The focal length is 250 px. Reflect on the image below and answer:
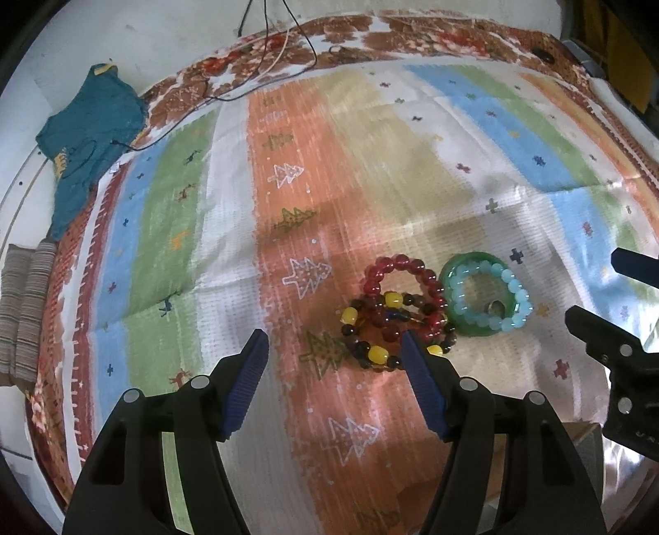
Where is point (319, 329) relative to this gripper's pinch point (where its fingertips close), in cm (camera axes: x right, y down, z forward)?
(-1.1, 1.1, 6.4)

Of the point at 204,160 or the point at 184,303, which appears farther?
the point at 204,160

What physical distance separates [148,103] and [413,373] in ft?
2.88

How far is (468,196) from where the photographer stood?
222 mm

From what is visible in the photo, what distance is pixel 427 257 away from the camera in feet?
0.68

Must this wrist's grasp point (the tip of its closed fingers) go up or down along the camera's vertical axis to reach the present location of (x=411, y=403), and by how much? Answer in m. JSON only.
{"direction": "down", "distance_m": 0.062}

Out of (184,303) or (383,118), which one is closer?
(184,303)

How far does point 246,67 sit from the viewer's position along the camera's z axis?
0.45 meters

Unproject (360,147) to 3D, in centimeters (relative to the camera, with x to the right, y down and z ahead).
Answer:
(3.1, -14.7, 27.4)

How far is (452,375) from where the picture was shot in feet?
0.26

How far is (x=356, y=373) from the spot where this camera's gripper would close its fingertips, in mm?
63

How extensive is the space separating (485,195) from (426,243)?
0.301ft

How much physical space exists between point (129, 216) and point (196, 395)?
38.6cm

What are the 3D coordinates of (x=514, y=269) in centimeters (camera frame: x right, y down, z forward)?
(16.4, -0.1, 18.8)

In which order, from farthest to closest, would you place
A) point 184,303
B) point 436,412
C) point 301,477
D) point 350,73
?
point 350,73, point 184,303, point 301,477, point 436,412

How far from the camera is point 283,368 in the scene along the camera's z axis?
0.18m

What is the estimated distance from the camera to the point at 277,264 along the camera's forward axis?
0.22 meters

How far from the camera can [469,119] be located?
28.1 centimetres

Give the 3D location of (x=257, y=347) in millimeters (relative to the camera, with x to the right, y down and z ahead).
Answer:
(-34, 34, 106)

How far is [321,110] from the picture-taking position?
0.32 meters

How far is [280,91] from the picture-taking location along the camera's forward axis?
36.8cm

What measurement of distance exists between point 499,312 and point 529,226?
10.2 centimetres

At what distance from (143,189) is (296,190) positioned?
29.2 cm

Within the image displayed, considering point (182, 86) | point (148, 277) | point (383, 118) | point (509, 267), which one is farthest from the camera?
point (182, 86)

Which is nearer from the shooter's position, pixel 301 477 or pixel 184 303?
pixel 301 477

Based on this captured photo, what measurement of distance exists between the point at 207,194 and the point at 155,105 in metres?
0.53

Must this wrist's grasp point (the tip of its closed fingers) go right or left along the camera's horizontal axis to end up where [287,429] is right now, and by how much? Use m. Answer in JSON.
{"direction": "left", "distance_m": 0.034}
